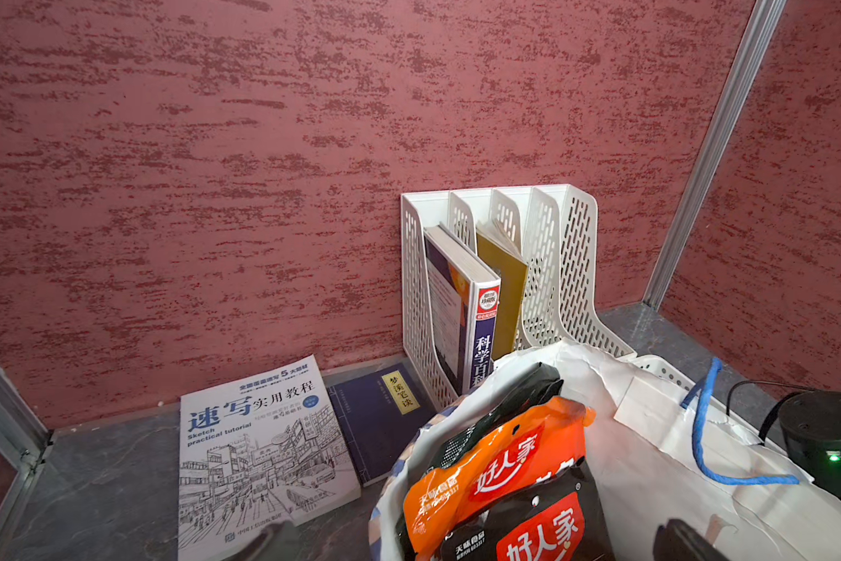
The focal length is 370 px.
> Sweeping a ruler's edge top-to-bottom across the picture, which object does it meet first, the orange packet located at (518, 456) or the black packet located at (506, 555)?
the orange packet
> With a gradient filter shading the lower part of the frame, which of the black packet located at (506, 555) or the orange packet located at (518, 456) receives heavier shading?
the black packet
